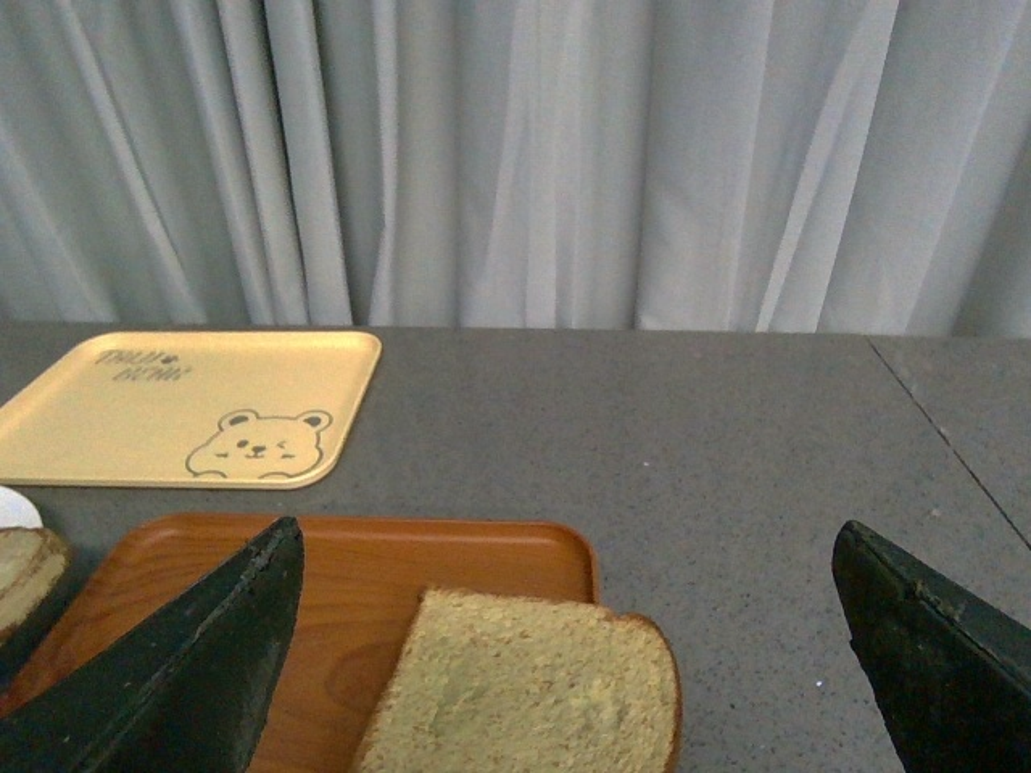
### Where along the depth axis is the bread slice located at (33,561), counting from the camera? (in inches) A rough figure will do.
approx. 14 in

